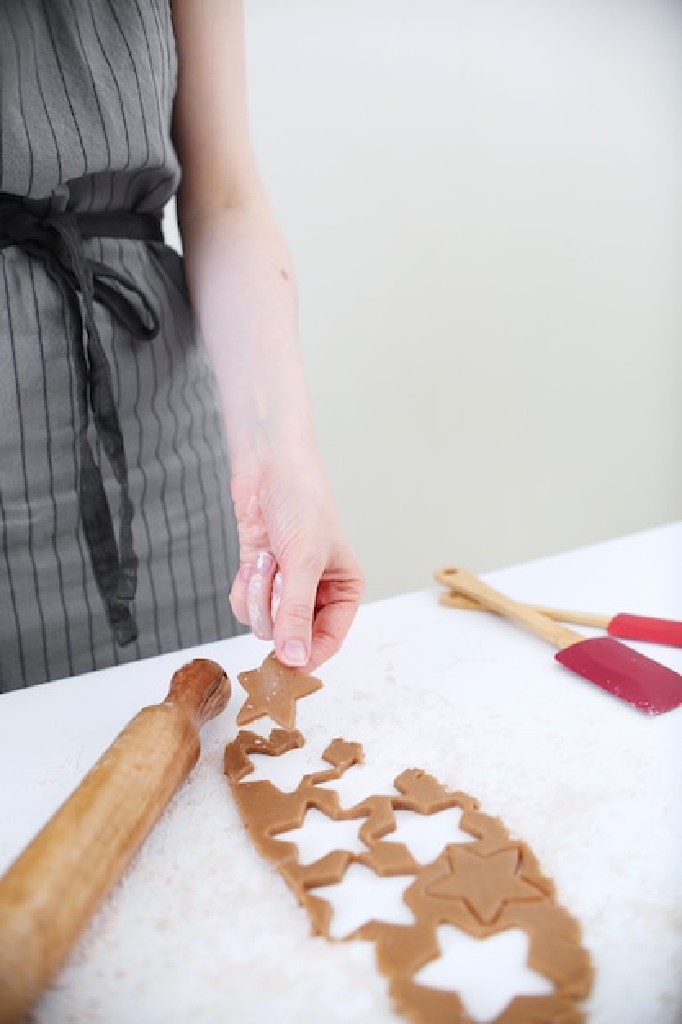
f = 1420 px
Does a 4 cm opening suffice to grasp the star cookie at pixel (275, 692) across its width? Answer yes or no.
No
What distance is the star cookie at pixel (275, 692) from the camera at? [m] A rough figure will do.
1.07
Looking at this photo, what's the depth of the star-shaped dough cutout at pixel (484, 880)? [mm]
916
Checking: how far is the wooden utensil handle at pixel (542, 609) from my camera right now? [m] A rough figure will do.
1.27
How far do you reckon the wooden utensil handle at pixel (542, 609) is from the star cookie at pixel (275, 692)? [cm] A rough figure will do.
31
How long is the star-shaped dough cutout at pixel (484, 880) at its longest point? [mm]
70
